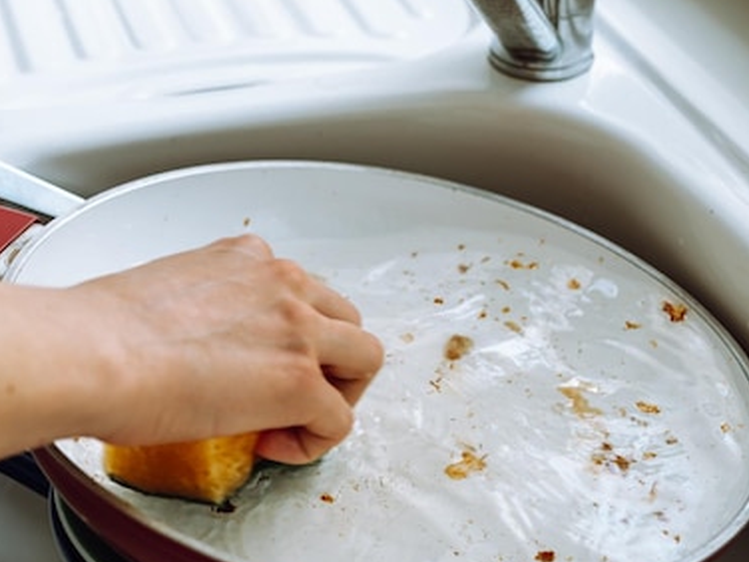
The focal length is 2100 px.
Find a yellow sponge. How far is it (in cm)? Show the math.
Position in the image: (186, 467)
Edge pixels: (104, 469), (253, 465)
Apparent size = √((253 - 104)² + (469 - 465)²) = 149 px
True size ≈ 5.5 cm
Depth = focal length · true size / apparent size = 2100 · 5.5 / 149 = 77.5 cm
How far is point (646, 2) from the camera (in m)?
1.10
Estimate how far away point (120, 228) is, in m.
0.94
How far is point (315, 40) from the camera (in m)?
1.09
